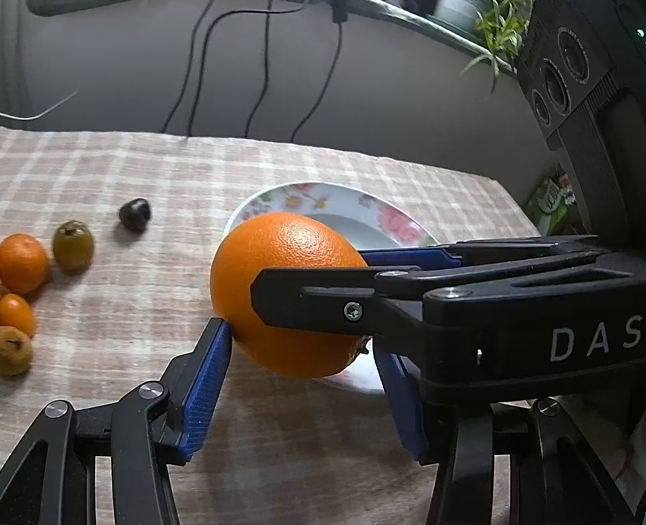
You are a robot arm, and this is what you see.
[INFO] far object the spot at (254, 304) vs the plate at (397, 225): plate at (397, 225)
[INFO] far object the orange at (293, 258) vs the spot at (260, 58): spot at (260, 58)
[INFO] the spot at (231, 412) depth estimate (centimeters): 16
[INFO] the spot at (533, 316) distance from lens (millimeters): 49
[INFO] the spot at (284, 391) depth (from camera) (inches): 7
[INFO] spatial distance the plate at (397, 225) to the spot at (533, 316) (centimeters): 24
